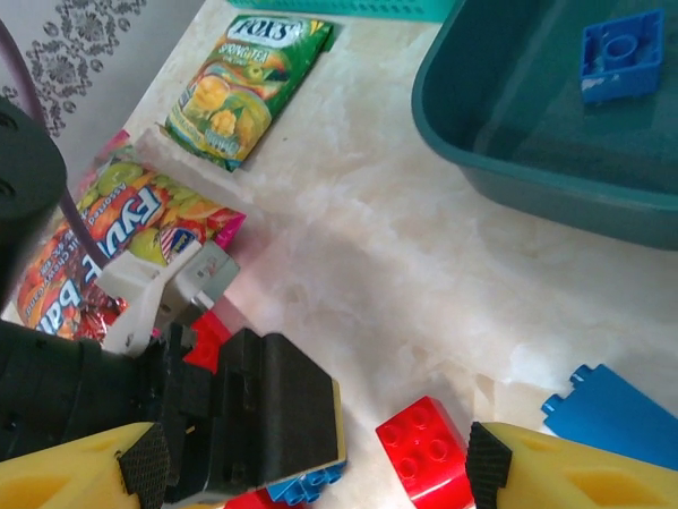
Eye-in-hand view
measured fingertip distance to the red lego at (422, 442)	4.9 in
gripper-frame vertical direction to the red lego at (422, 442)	down
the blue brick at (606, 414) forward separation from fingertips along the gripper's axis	2.1 in
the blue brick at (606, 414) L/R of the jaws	right
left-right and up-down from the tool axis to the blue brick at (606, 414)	right by 4.1 in / down by 1.6 in
